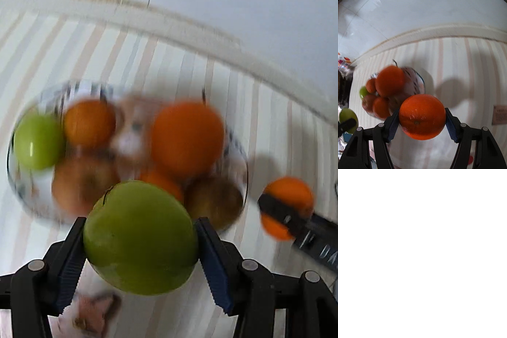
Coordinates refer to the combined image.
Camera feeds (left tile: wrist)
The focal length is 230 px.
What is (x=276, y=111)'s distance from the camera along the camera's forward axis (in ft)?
1.10

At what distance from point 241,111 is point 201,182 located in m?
0.15

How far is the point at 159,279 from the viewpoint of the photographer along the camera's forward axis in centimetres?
8.4

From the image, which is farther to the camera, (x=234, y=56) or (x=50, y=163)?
(x=234, y=56)

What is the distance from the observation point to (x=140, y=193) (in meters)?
0.09

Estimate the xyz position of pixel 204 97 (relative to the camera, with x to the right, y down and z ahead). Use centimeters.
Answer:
(5.1, -9.8, 29.7)

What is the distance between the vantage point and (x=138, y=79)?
0.895ft

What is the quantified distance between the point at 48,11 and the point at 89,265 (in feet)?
1.18

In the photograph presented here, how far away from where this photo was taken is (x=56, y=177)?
0.17 meters

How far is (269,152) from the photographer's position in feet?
1.04

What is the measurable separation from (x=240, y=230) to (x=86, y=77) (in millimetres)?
281

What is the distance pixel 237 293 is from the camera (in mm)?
65

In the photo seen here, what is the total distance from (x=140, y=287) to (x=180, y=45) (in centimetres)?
32.0

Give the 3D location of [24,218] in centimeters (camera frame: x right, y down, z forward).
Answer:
(-15.8, 5.7, 20.7)

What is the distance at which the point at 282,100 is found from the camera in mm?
346

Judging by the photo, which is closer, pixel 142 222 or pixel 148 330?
pixel 142 222

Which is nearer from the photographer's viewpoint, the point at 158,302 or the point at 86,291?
the point at 86,291
